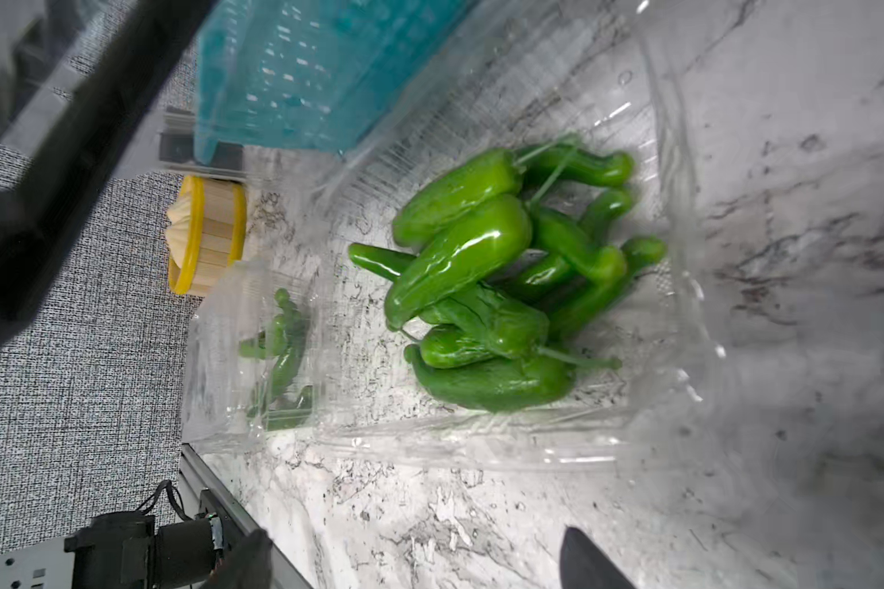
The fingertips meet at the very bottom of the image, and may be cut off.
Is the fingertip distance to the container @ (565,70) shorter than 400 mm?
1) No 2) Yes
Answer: 2
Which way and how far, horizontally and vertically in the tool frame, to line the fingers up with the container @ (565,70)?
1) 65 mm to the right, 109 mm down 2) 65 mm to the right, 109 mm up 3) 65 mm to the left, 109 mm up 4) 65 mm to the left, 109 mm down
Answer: 2
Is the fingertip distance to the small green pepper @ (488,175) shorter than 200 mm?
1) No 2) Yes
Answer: 2
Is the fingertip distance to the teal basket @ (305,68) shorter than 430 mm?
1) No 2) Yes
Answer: 2
